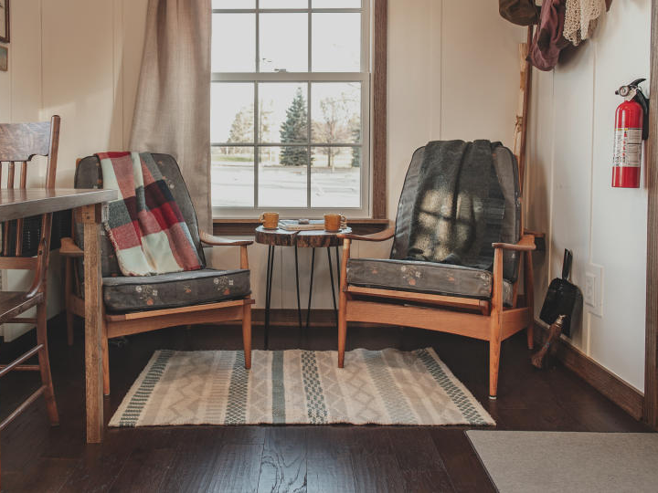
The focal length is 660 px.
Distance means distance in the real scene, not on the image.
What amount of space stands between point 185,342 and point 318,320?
0.79 metres

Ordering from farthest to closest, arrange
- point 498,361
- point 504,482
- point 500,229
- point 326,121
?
1. point 326,121
2. point 500,229
3. point 498,361
4. point 504,482

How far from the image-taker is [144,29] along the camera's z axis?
3.59 metres

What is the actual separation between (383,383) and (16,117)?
2.22 m

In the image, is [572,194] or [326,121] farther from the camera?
[326,121]

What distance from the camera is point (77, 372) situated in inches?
111

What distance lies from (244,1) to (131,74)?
0.76m

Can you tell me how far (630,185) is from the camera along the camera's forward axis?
2427mm

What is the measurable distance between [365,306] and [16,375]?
152 cm

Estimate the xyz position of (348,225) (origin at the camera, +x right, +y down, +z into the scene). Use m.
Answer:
(0.11, -0.12, 3.71)

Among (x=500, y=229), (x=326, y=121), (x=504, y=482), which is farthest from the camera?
(x=326, y=121)

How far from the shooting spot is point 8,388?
256 cm

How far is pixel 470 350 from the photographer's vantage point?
11.0 ft

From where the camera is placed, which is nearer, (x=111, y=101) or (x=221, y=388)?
(x=221, y=388)

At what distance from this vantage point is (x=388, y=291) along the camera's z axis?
9.35 feet

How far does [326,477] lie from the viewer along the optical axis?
1.92 metres

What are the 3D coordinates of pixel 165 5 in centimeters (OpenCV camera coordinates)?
(-88, -130, 353)

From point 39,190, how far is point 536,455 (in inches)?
68.5

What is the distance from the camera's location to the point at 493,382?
8.64 ft

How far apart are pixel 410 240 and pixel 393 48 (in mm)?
1109

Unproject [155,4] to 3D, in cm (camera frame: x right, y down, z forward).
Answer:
(-93, -130, 352)

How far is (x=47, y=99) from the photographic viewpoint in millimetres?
3585
